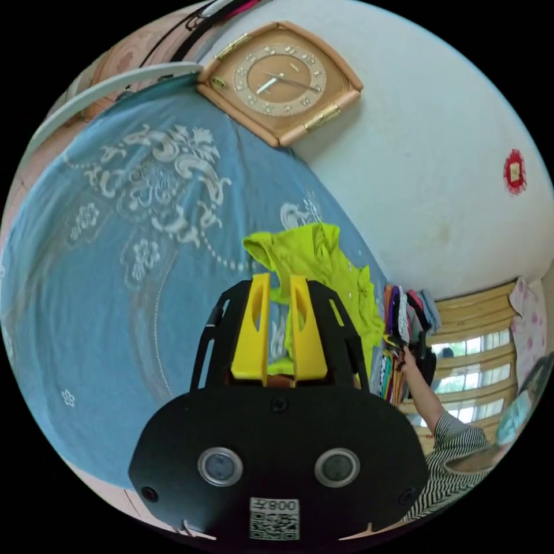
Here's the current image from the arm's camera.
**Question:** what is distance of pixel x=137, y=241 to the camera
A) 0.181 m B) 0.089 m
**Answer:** A)

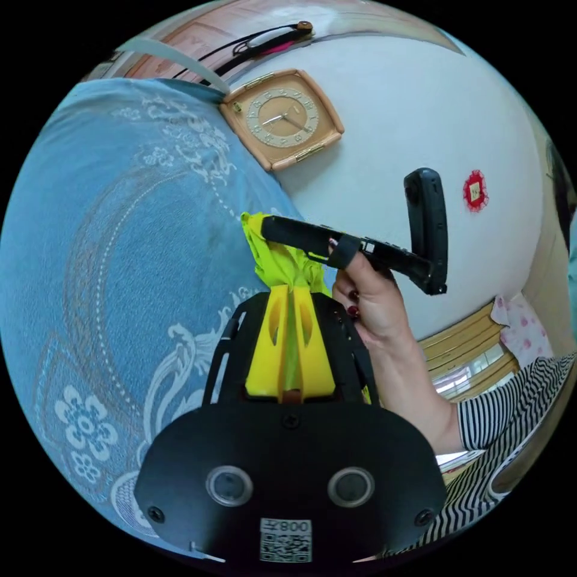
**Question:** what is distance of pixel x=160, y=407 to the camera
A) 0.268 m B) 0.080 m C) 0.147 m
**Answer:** B)

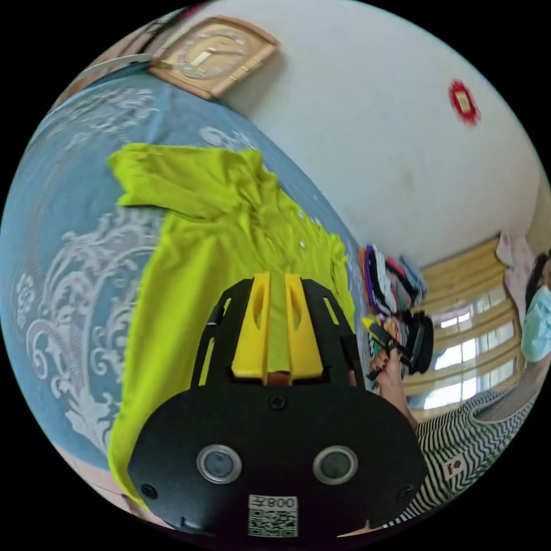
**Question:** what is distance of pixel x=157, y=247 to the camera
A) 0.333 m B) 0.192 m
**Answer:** B)

